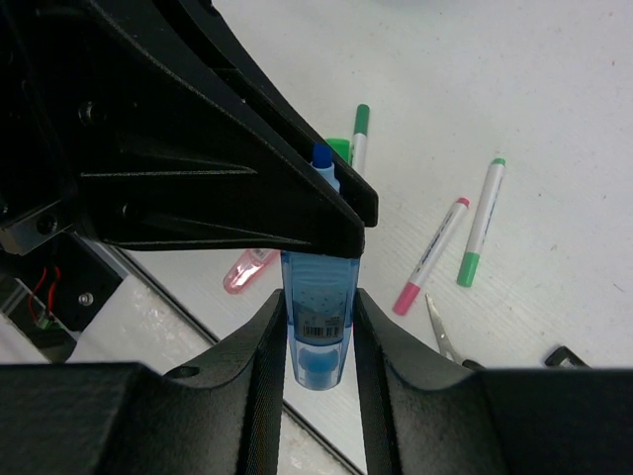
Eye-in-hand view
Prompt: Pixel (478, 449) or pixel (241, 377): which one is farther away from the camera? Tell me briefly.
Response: I'd go with pixel (241, 377).

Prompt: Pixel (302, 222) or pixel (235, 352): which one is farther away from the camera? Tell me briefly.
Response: I'd go with pixel (302, 222).

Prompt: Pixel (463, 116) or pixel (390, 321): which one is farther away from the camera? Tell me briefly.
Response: I'd go with pixel (463, 116).

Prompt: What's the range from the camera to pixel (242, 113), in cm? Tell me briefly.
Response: The camera is 9.7 centimeters from pixel (242, 113).

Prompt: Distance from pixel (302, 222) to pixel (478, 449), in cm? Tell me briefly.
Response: Looks like 8.1 centimeters.

